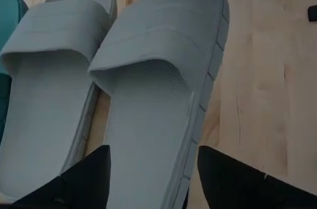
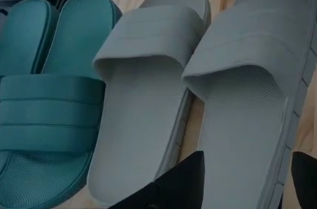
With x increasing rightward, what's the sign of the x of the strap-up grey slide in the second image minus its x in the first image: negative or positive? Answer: Positive
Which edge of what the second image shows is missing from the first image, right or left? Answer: Left
